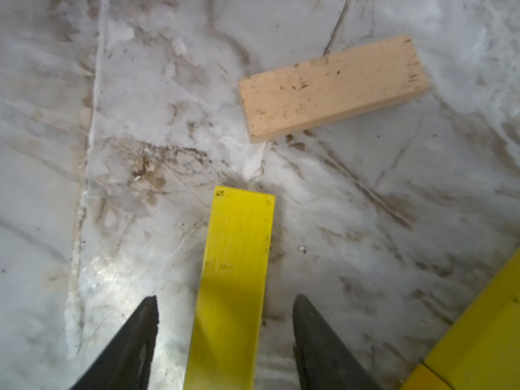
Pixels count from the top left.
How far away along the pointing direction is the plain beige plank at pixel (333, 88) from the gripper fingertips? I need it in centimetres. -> Ignoring sideways offset, the plain beige plank at pixel (333, 88) is ahead of the fingertips along the gripper's pointing direction by 6.1 cm.
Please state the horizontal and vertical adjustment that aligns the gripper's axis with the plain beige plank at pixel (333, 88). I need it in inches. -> The alignment correction needed for the plain beige plank at pixel (333, 88) in gripper coordinates is 2.0 in right and 2.7 in up.
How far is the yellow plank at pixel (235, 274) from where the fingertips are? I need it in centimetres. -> The Euclidean distance from the gripper fingertips to the yellow plank at pixel (235, 274) is 1.6 cm.
